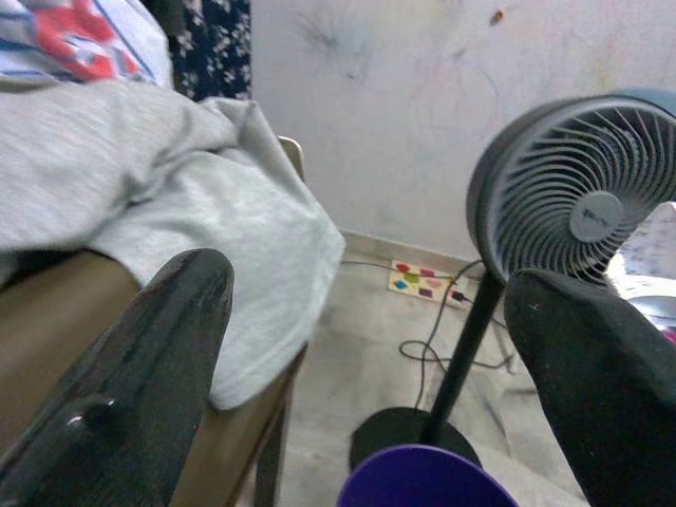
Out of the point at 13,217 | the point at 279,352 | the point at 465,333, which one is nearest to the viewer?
the point at 13,217

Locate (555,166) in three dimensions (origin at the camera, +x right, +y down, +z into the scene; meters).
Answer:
(0.236, -0.102, 0.485)

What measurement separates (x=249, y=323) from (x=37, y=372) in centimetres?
11.6

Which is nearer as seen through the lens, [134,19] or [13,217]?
[13,217]

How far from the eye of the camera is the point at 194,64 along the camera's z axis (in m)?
0.89

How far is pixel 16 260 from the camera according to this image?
0.580 ft

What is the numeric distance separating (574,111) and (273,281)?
0.39 metres

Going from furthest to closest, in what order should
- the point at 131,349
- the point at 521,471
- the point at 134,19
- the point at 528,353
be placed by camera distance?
the point at 521,471 → the point at 134,19 → the point at 528,353 → the point at 131,349

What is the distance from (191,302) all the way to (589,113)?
1.679ft

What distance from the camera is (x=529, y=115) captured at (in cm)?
50.5

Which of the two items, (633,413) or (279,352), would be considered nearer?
(633,413)

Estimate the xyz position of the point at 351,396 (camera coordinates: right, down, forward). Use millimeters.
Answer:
(14, 340, 1046)

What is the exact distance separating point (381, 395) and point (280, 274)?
2.839 feet

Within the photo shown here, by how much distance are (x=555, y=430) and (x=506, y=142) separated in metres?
0.47

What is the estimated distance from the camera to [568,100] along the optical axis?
485mm

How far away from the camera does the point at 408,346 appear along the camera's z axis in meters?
1.24

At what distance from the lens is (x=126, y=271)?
211 millimetres

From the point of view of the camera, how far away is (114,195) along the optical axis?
21.8 centimetres

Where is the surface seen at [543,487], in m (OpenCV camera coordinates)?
(0.435, 0.508, 0.951)

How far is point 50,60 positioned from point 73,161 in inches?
4.77

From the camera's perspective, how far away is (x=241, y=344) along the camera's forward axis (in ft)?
0.86

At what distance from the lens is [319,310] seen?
1.112 ft

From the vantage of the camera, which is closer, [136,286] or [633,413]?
[633,413]
